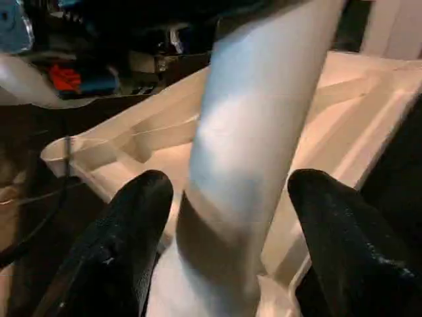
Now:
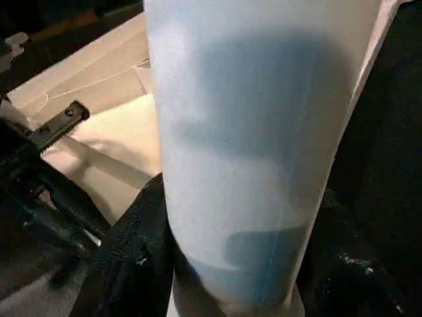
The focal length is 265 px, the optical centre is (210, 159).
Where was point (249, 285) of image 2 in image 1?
out of view
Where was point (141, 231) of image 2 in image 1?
on the gripper
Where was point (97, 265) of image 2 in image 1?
on the gripper
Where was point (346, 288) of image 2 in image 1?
out of view
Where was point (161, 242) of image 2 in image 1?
on the gripper
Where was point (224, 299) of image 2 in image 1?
out of view
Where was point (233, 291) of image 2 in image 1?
out of view
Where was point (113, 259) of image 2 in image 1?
on the gripper
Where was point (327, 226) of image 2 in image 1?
on the gripper
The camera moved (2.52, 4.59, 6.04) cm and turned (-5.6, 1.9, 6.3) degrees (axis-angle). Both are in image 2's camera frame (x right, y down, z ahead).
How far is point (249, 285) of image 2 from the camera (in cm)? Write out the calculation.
Match in image 1: out of view, so can't triangulate
Depth ~ 6.8 cm
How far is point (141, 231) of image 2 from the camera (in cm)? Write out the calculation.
Match in image 1: it moves with the camera, so can't triangulate
Depth ~ 6.7 cm
